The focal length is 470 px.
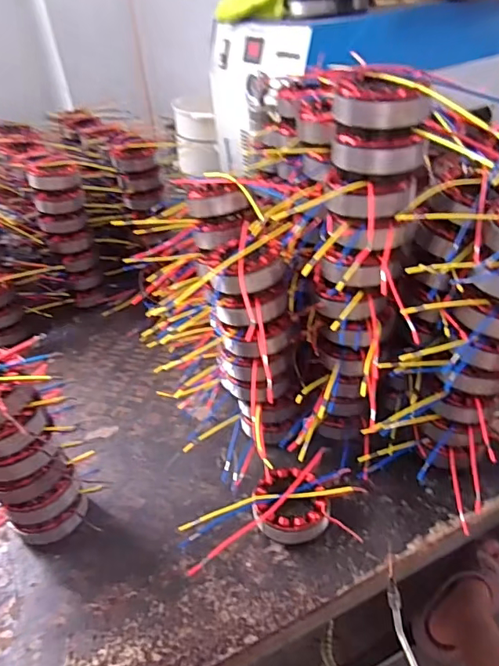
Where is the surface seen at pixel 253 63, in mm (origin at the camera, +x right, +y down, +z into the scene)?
(7, -516, 970)

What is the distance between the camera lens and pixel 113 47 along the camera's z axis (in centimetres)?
146.4

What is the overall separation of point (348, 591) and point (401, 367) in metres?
0.25

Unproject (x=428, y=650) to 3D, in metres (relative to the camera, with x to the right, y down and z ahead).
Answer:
(0.291, 0.516, 0.729)

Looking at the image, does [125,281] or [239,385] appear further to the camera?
[125,281]

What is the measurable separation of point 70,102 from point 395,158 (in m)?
1.33

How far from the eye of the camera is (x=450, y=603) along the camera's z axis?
74.2 cm

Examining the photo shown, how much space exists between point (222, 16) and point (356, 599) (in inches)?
41.76

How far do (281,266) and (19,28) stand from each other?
239.5 centimetres

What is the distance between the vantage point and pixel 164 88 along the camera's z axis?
156.1cm

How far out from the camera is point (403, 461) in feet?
1.96

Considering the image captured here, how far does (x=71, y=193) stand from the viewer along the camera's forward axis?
0.86 meters

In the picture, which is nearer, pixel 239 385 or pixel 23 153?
pixel 239 385

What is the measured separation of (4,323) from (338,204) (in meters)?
0.66

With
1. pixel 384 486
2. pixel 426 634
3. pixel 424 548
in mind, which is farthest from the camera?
pixel 426 634

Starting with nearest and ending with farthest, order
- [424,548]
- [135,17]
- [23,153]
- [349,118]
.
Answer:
[349,118], [424,548], [23,153], [135,17]

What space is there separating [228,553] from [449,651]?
18.25 inches

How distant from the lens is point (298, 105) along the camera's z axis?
57.5 centimetres

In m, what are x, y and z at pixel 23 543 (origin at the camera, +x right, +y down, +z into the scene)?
(-0.269, 0.251, 0.541)

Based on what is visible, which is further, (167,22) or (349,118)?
(167,22)

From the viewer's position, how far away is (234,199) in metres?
0.60

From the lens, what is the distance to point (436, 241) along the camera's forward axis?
54.1 cm

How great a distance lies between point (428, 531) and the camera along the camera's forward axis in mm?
515
